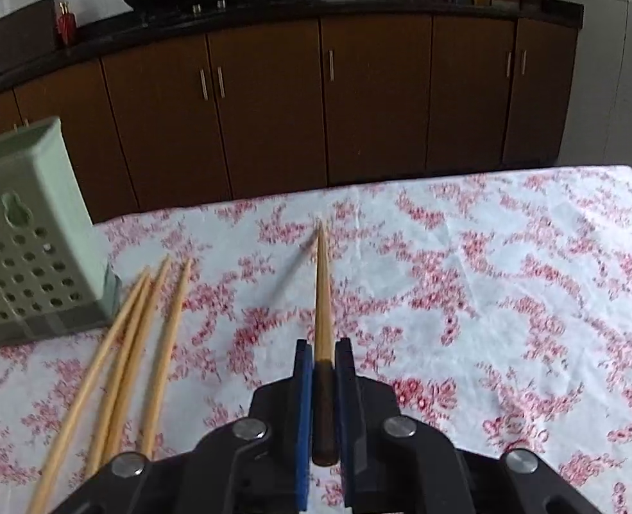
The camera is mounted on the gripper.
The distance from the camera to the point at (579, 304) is 0.25 meters.
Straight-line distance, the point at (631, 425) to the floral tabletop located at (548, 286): 0.13 meters.
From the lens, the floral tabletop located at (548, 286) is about 0.27 meters away.
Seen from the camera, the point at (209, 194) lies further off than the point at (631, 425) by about 1.32 meters.
